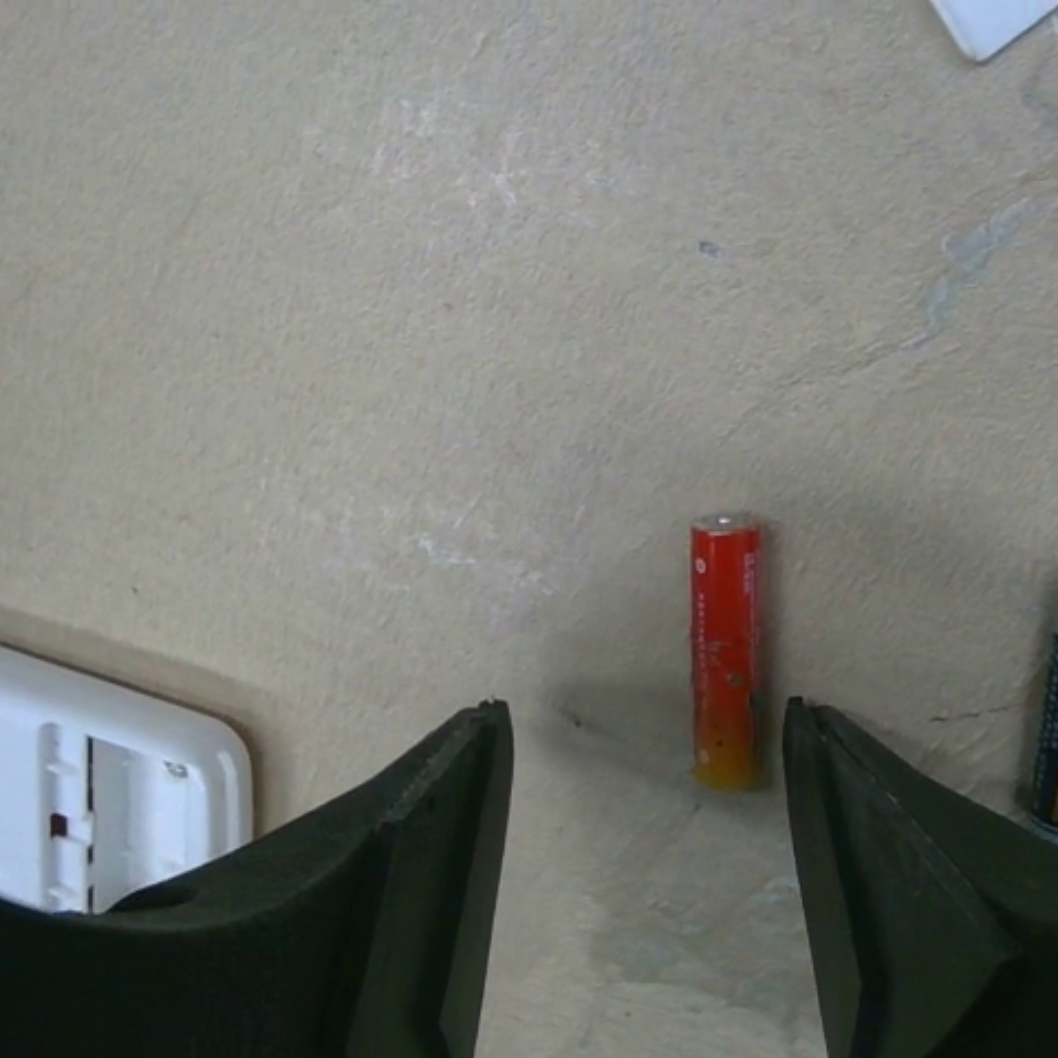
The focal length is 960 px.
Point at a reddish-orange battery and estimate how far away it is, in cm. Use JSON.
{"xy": [724, 534], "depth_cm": 13.9}
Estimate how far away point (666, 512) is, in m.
0.150
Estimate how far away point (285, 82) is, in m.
0.147
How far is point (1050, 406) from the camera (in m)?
0.133
